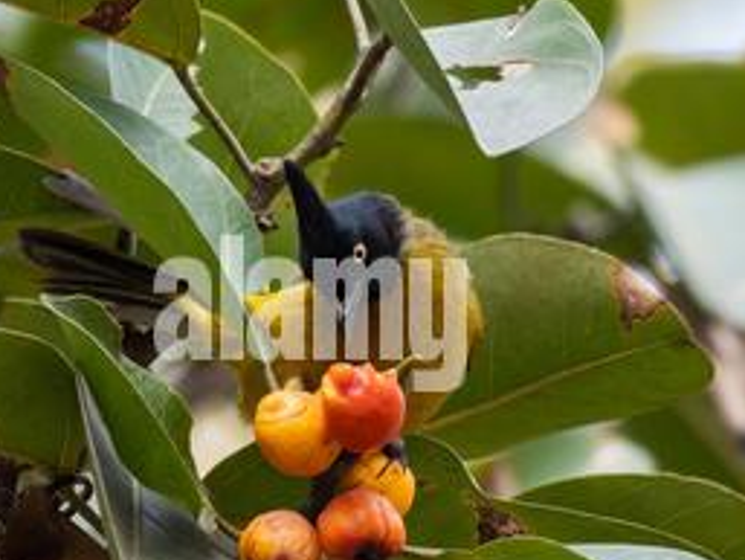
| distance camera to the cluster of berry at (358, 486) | 104.3 cm |
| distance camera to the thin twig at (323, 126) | 107.1 cm |
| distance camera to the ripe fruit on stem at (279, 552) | 101.3 cm |
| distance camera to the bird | 115.8 cm |
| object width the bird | 7.2 cm |
